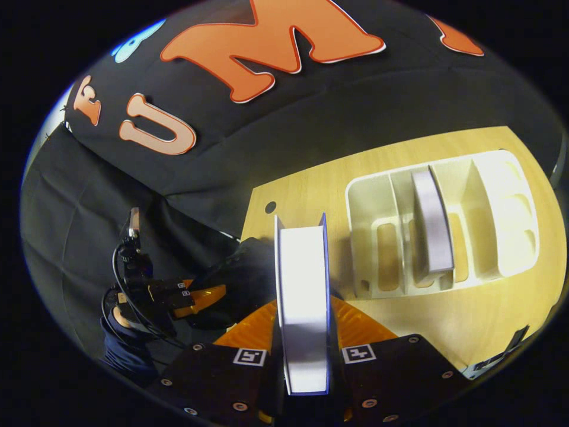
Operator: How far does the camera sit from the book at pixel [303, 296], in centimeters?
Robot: Approximately 12.2cm.
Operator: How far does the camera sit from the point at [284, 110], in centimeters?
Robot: Approximately 42.1cm.
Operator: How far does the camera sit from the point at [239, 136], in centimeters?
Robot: Approximately 53.2cm.
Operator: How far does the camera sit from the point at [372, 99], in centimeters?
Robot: Approximately 34.9cm.
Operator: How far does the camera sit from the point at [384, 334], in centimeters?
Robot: Approximately 7.1cm.
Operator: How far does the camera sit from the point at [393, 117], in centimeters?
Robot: Approximately 39.3cm.
